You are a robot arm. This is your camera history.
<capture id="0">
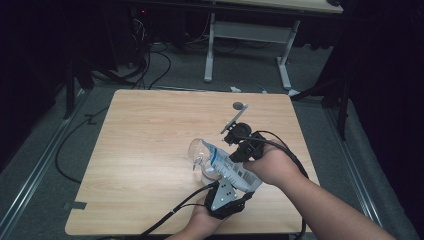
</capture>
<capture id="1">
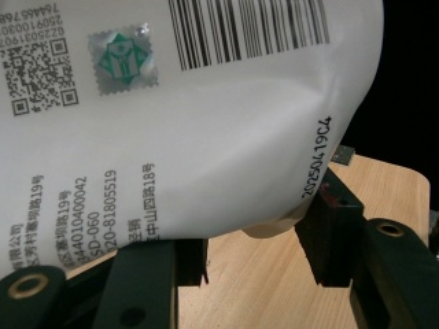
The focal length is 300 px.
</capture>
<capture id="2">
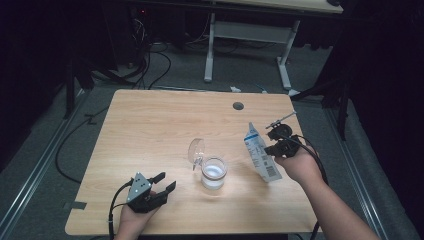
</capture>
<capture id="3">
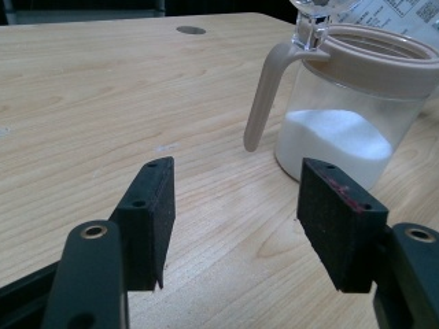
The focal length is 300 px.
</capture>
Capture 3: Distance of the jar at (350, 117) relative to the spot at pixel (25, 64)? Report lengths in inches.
12.6

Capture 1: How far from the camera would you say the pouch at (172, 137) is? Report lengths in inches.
2.3

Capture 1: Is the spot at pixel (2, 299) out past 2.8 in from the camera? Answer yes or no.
no

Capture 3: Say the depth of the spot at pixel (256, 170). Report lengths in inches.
8.6

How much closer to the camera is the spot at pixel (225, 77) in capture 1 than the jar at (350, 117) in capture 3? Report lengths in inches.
4.5

